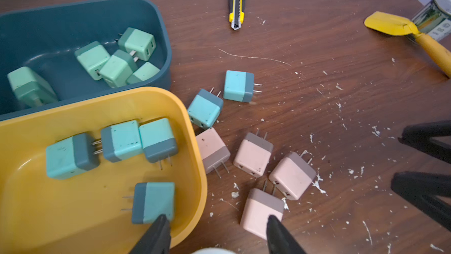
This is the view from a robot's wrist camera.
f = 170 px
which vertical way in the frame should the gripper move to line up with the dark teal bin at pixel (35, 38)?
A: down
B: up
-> B
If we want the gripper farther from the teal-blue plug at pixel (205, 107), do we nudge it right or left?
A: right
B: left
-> A
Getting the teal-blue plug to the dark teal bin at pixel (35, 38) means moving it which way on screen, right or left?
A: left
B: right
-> A
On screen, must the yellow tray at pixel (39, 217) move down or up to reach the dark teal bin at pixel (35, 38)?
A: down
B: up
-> B
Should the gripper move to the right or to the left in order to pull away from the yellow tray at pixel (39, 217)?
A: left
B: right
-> B
